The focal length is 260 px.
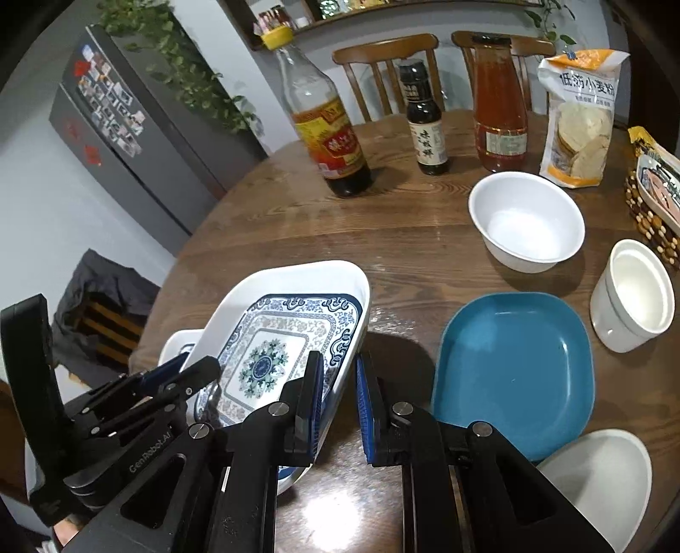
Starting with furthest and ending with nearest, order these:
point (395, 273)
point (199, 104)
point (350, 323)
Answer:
point (199, 104)
point (395, 273)
point (350, 323)

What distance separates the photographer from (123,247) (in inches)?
51.25

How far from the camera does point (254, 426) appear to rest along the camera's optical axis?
68 mm

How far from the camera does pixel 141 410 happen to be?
4.04 inches

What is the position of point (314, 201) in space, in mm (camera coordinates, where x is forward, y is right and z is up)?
(371, -35, 132)

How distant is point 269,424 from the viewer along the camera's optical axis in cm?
7.0

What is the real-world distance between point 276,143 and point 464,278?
4.443 feet

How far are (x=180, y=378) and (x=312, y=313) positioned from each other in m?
0.099

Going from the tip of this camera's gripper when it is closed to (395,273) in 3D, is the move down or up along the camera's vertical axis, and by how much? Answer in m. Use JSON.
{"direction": "up", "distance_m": 0.054}

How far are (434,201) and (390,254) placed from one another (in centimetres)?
9.4

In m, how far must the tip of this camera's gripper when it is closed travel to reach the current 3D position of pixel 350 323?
0.027

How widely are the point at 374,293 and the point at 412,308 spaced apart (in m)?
0.042

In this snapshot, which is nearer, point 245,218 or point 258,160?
point 245,218

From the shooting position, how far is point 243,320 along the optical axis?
20.1cm

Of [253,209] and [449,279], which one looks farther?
[253,209]

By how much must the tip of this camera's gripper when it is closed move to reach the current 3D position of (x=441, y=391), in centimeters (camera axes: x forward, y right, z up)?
(4.1, 7.4, -3.6)

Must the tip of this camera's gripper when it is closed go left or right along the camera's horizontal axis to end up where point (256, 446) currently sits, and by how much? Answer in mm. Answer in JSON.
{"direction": "left", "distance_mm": 23}

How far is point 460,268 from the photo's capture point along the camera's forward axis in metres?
0.232

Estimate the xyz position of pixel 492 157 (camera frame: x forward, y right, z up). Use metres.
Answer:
(0.256, 0.195, 0.168)

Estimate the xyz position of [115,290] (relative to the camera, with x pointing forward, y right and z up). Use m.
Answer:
(0.687, -0.791, 0.003)

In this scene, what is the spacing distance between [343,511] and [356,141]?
0.391 meters

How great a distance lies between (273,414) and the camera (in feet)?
0.246

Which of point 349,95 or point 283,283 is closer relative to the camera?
point 283,283

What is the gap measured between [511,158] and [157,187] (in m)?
1.431

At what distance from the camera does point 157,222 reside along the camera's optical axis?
1307mm

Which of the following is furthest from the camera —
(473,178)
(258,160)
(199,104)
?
(258,160)

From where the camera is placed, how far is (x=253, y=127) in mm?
1144
